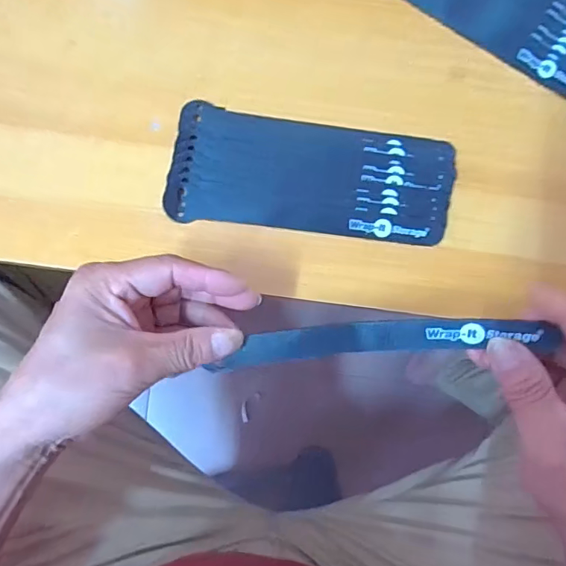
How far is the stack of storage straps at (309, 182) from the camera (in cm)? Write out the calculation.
Opposite edges: (172, 159), (450, 206)
True span ≈ 20.5 cm
Apparent span = √((450 - 172)² + (206 - 159)²) = 282 px
Focal length ≈ 470 px
Distance from the camera = focal length · true span / apparent span = 470 · 20.5 / 282 = 34.2 cm
